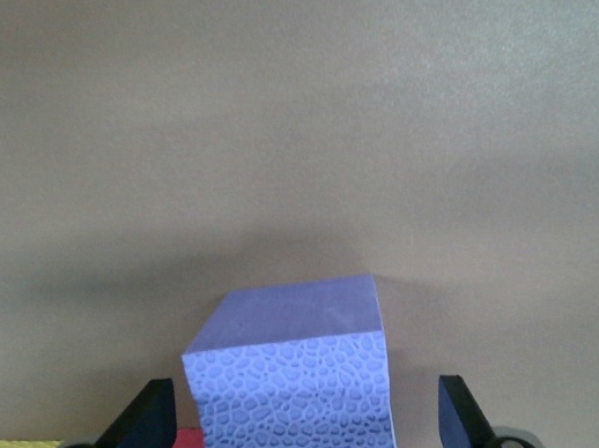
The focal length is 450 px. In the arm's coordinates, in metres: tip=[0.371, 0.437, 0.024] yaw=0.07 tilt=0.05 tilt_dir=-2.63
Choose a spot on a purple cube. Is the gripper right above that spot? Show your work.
Purple cube: pixel (294, 394)
Spot straight below the gripper: (307, 385)
Offset right in the image ≈ 0.000 m
Offset up in the image ≈ 0.014 m, ignoring height (the point only appears below the landing spot because of the viewpoint)
Image right, in the arm's axes = (cos(yaw), sin(yaw)) = (cos(0.07), sin(0.07)) = (0.998, 0.070)
Image up, in the arm's axes = (-sin(yaw), cos(yaw)) = (-0.070, 0.998)
Move = offset right * image right + offset up * image up = 0.000 * (0.998, 0.070) + 0.014 * (-0.070, 0.998) = (-0.001, 0.014) m
Target = tip + move = (0.371, 0.437) + (-0.001, 0.014) = (0.370, 0.451) m
Distance to move = sqrt((-0.001)^2 + 0.014^2) = 0.014 m
Lined up (within 0.02 m)? 0.014 < 0.02, so yes
